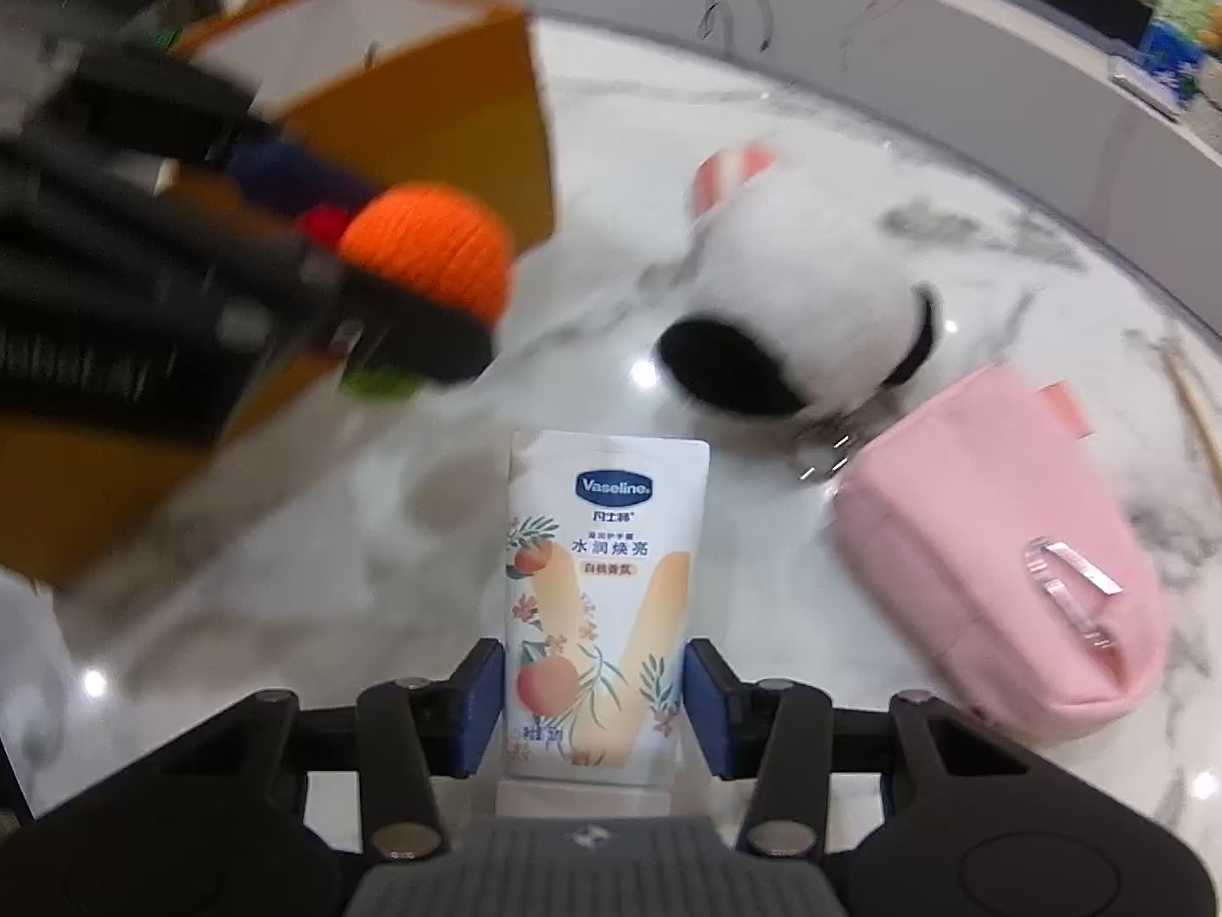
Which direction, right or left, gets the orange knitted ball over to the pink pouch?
Right.
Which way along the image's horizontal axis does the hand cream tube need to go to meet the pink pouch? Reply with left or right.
Right.
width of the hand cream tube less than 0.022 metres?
Nope.
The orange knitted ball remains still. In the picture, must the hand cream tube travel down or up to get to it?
Up.
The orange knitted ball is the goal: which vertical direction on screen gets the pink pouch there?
Up.
